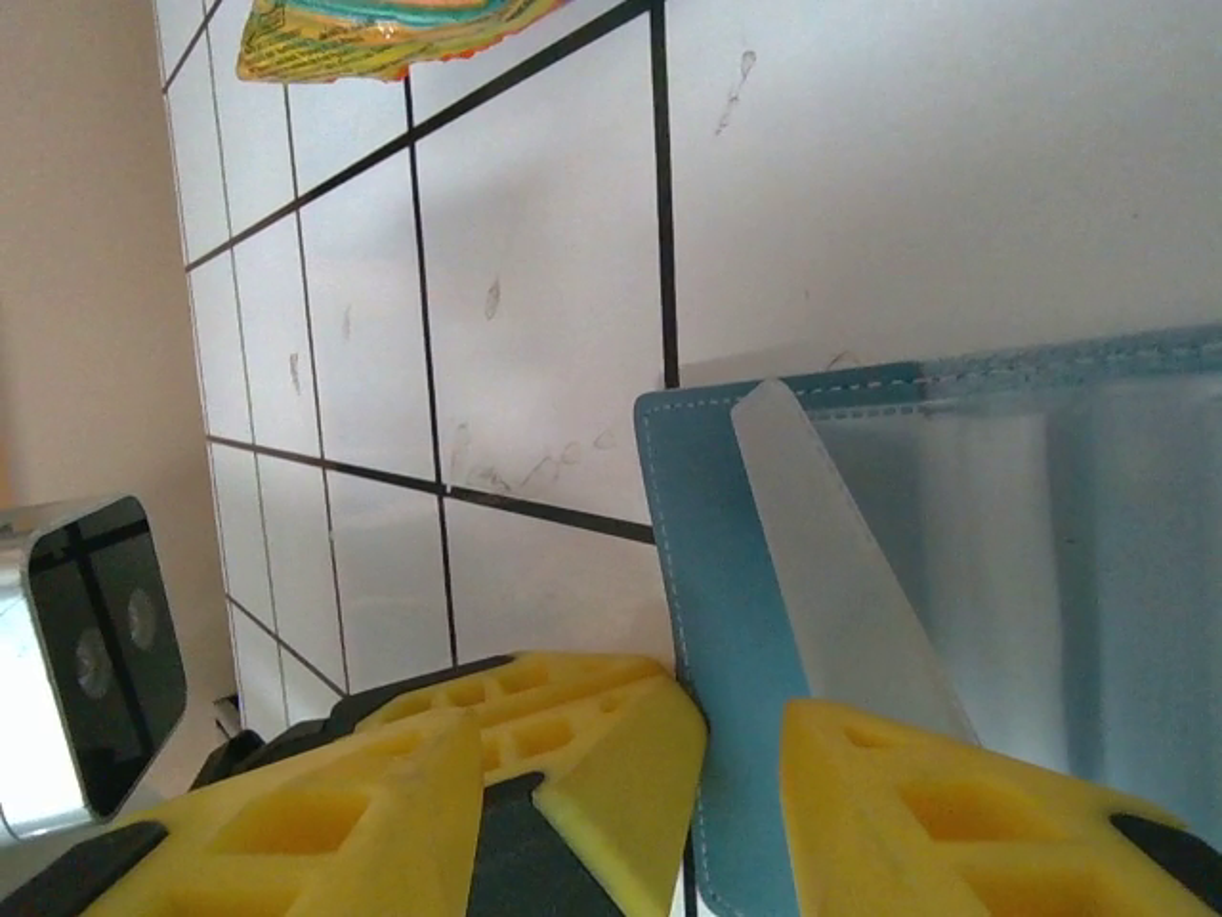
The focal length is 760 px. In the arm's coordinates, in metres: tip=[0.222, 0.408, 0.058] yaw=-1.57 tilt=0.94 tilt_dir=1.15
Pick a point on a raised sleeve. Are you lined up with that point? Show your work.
Raised sleeve: pixel (831, 554)
Spot straight below the gripper: (846, 653)
Error right in the picture ≈ 0.004 m
Error up in the picture ≈ 0.019 m
Picture right, in the arm's axes = (cos(yaw), sin(yaw)) = (cos(-1.57), sin(-1.57)) = (0.001, -1.000)
Picture up, in the arm's axes = (-sin(yaw), cos(yaw)) = (1.000, 0.001)
Move = error right · picture right + error up · picture up = 0.004 · (0.001, -1.000) + 0.019 · (1.000, 0.001) = (0.019, -0.004) m
New position = tip + move = (0.222, 0.408) + (0.019, -0.004) = (0.241, 0.404) m
Length of the move = √(0.019² + (-0.004)²) = 0.019 m
Lined up (within 0.02 m)? 0.019 < 0.02, so yes
